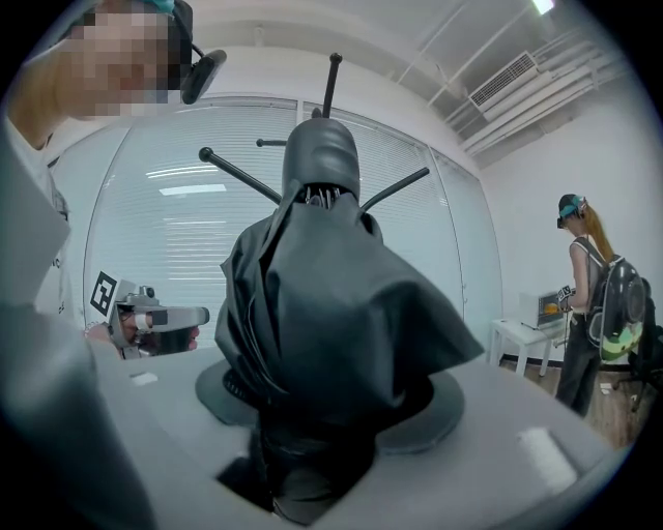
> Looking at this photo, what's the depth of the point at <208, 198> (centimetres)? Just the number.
52.1
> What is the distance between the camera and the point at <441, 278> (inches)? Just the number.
32.1
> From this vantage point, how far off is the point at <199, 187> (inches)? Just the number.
20.1
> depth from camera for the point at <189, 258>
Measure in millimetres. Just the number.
470
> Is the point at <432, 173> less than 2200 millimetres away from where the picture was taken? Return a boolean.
True
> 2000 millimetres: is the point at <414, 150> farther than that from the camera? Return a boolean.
False
